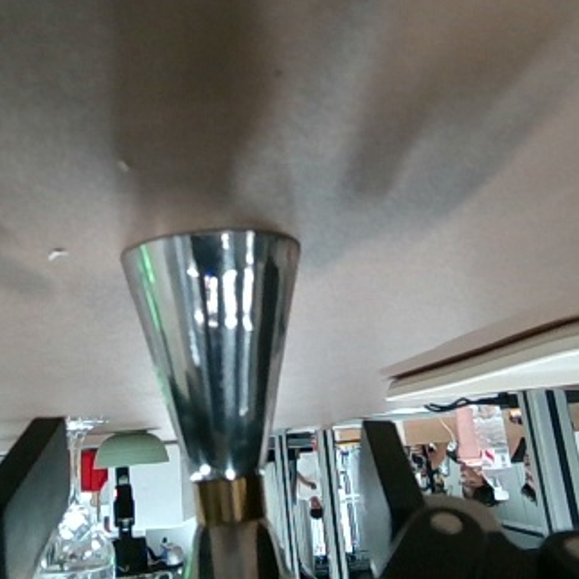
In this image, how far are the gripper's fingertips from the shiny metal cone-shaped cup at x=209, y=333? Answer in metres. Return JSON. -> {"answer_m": 0.044}
